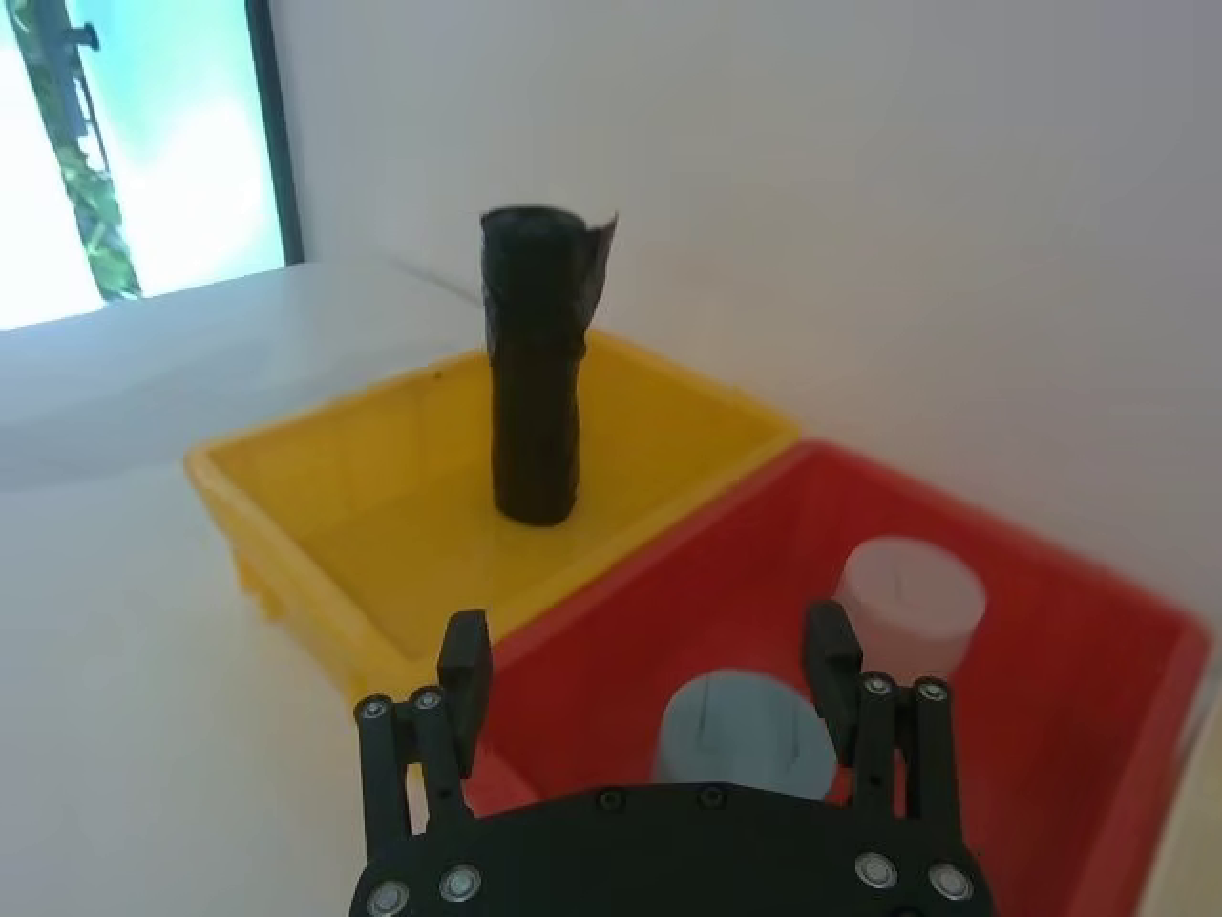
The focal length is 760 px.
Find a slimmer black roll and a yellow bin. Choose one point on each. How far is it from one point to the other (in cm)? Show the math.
Slimmer black roll: at (545, 258), depth ≈ 32.3 cm
Yellow bin: at (354, 511), depth ≈ 40.2 cm
Difference across the image ≈ 15.8 cm
Depth difference = 40.2 - 32.3 = 7.9 cm
Straight-line distance = √(difference across the image² + depth difference²) = √(15.8² + 7.9²) = 17.7 cm
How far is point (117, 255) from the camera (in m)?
2.120
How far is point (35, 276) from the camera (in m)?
1.957
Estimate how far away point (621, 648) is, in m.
0.298
